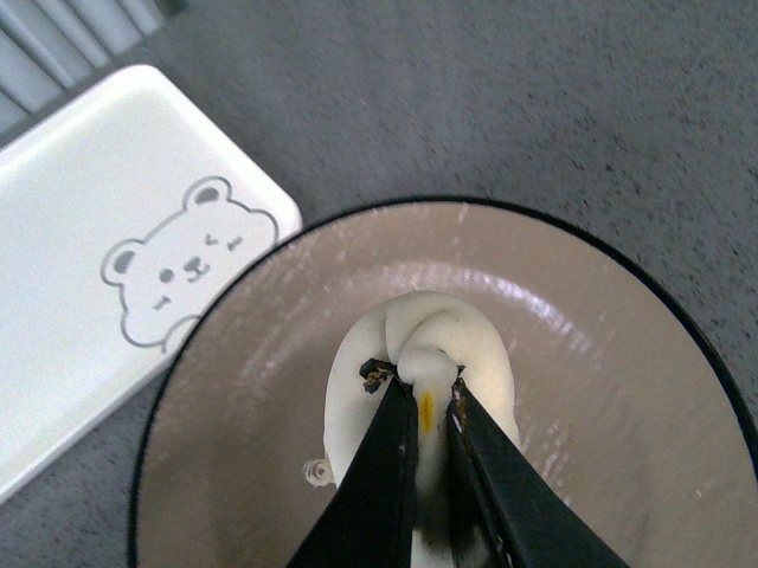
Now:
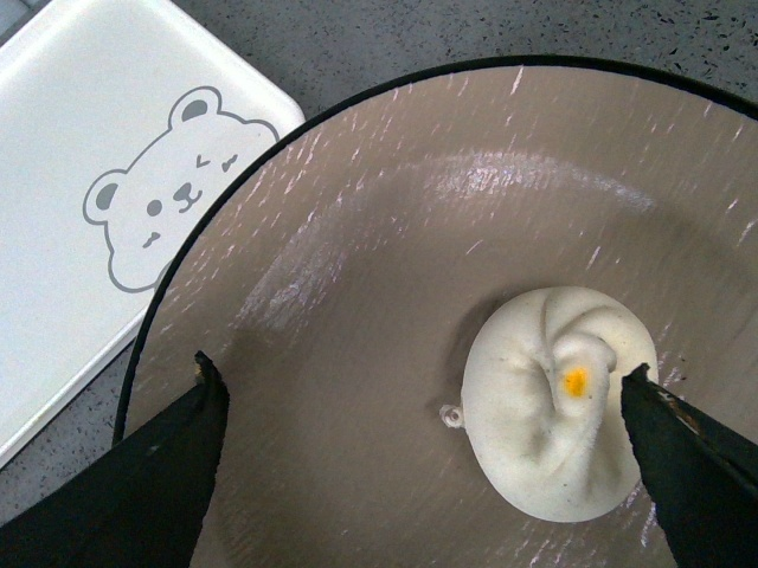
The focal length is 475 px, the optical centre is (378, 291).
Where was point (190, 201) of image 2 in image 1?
[198, 273]
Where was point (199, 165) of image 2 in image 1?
[208, 242]
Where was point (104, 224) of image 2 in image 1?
[120, 285]
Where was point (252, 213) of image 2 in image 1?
[259, 294]
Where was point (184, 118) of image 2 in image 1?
[197, 202]
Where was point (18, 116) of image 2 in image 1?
[45, 184]
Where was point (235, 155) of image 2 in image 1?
[240, 238]
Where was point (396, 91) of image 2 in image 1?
[373, 210]
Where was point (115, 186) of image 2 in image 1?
[132, 253]
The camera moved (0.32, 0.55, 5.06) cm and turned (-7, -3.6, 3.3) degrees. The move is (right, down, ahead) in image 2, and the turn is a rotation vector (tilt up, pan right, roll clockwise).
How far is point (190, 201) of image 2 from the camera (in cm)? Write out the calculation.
Same point in image 1: (198, 273)
Lens distortion: small
Corrected for the turn = (198, 273) rotated by (7, 3.6, -3.3) degrees = (227, 225)
Shift in x = 227 - 190 = 37 px
Pixels from centre = 227 - 378 = -151 px
Depth = (focal length * move right - pixels from centre * move ahead) / shift = (475 * 0.32 - (-151) * 5.06) / 37 = (152 - (-764.06)) / 37 = 916.06 / 37 = 24.8 cm
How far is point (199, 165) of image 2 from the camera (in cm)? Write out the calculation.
Same point in image 1: (208, 242)
Lens distortion: small
Corrected for the turn = (208, 242) rotated by (7, 3.6, -3.3) degrees = (234, 193)
Shift in x = 234 - 199 = 35 px
Pixels from centre = 234 - 378 = -144 px
Depth = (focal length * move right - pixels from centre * move ahead) / shift = (475 * 0.32 - (-144) * 5.06) / 35 = (152 - (-728.64)) / 35 = 880.64 / 35 = 25.2 cm
